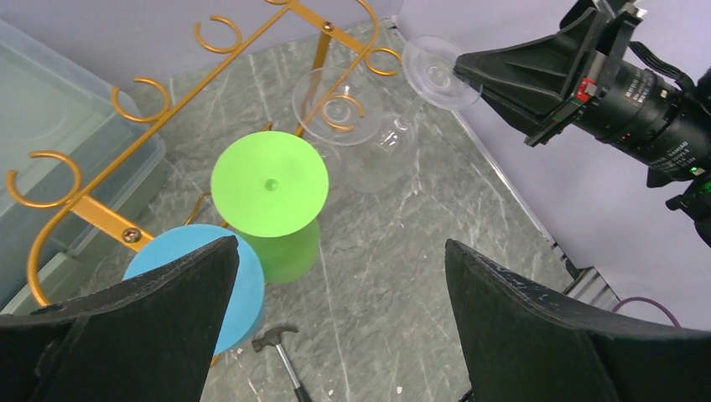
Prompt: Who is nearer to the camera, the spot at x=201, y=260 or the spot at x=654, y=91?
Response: The spot at x=201, y=260

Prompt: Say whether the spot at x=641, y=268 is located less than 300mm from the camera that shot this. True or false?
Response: False

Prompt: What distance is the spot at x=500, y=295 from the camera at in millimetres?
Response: 91mm

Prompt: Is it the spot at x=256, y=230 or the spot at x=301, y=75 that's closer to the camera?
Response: The spot at x=256, y=230

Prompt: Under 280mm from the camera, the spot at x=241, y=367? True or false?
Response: False

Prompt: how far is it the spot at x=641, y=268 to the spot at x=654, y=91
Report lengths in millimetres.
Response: 551mm

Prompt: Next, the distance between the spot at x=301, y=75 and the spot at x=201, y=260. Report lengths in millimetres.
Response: 641mm

